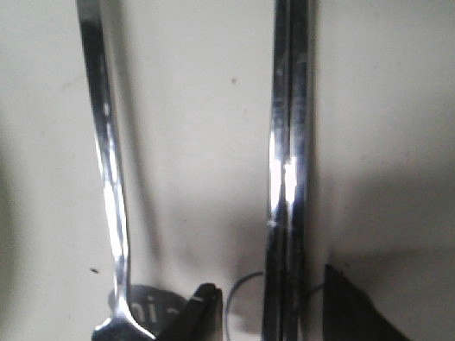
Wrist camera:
How big is the gap between the gripper tips and the spoon seen at (x=118, y=338)?
5.4 cm.
